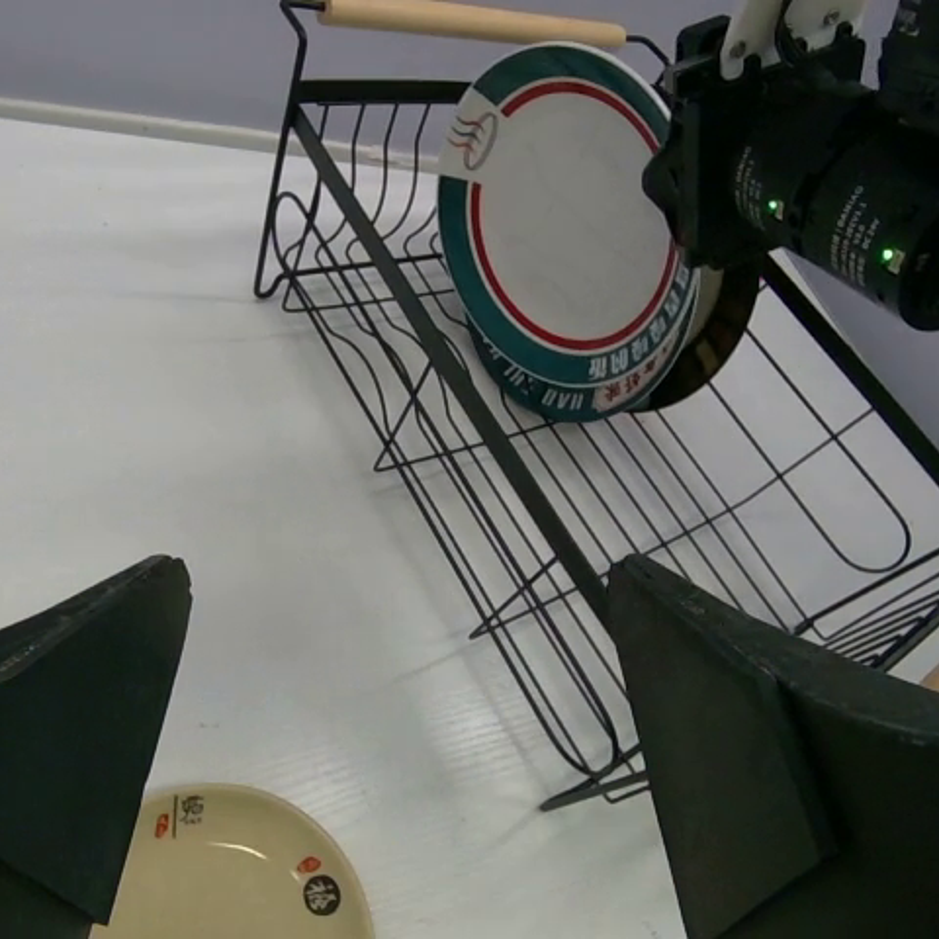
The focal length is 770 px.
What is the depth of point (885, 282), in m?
0.248
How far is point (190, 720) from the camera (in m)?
0.376
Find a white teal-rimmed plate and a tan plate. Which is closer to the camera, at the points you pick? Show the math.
White teal-rimmed plate: at (572, 278), depth ≈ 49.8 cm
Tan plate: at (229, 861), depth ≈ 34.4 cm
Comparison: 34.4 < 49.8
Closer to the camera: tan plate
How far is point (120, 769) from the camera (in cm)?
11.7
